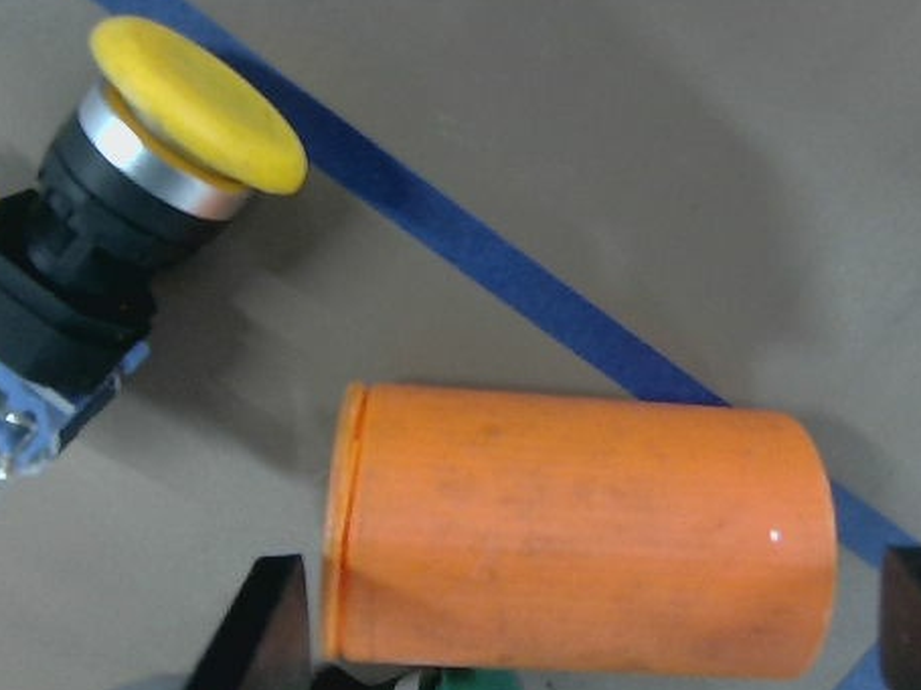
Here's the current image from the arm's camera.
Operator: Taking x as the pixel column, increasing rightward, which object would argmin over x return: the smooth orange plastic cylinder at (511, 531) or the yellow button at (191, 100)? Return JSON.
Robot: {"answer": "the yellow button"}
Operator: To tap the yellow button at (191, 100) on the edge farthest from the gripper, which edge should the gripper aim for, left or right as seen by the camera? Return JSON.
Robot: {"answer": "left"}
